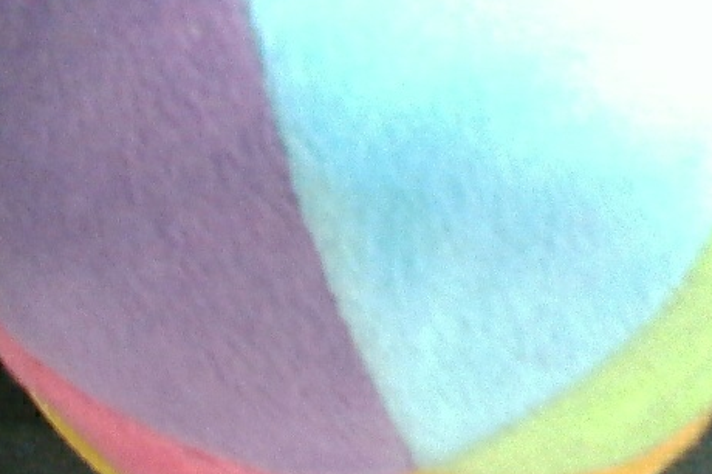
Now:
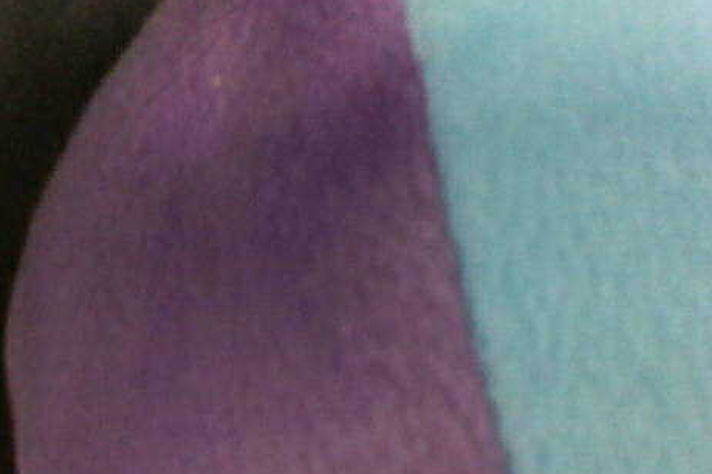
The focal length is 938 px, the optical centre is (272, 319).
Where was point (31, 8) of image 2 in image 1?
out of view
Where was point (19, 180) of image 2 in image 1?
out of view
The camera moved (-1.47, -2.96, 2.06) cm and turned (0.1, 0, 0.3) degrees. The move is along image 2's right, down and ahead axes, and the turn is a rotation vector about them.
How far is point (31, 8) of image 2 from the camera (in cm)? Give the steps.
Match in image 1: out of view, so can't triangulate
Estimated depth: about 16.3 cm
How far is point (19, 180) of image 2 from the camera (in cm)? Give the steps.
Match in image 1: out of view, so can't triangulate
Estimated depth: about 16.4 cm
